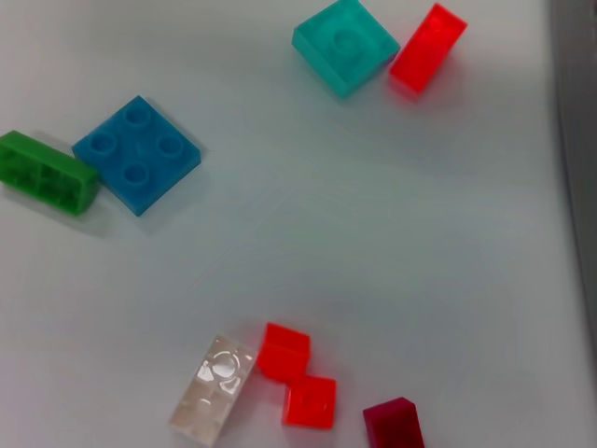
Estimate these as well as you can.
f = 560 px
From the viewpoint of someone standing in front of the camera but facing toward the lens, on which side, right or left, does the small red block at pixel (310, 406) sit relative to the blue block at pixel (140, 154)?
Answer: Left
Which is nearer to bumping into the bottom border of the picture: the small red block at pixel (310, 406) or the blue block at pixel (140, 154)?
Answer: The small red block
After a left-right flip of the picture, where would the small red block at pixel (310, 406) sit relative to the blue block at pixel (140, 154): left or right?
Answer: Left
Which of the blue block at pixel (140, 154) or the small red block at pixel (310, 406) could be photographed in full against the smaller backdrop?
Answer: The small red block
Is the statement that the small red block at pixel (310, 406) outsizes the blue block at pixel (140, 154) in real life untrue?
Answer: Yes
